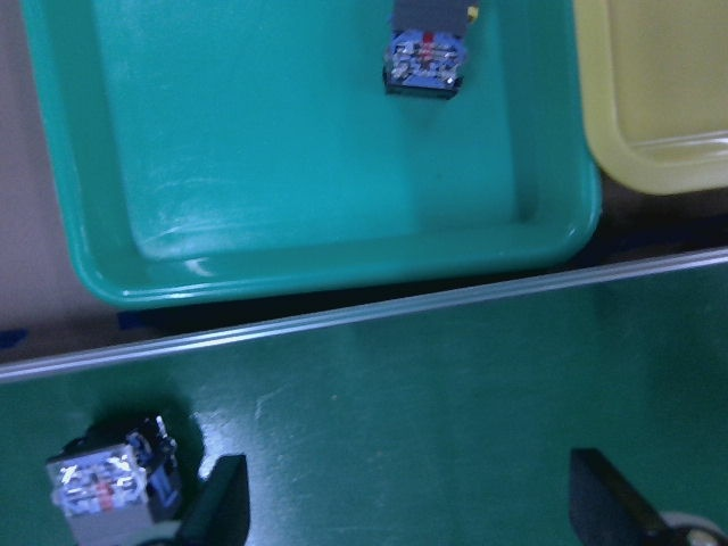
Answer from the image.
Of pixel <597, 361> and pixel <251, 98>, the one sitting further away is pixel <251, 98>.
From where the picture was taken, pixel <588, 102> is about 23.4 centimeters away.
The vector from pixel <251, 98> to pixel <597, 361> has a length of 19.9 centimeters.
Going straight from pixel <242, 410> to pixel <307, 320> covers 4.6 centimeters.
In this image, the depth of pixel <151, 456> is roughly 20.7 centimeters.
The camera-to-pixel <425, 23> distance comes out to 22.6 centimeters.
